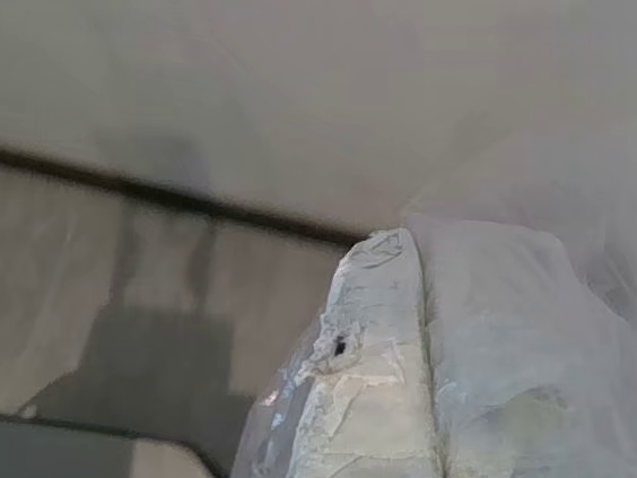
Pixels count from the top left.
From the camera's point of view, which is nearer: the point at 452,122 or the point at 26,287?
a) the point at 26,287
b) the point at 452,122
b
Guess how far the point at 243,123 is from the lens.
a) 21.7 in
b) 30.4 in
b
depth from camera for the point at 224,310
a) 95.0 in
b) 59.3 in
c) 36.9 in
c
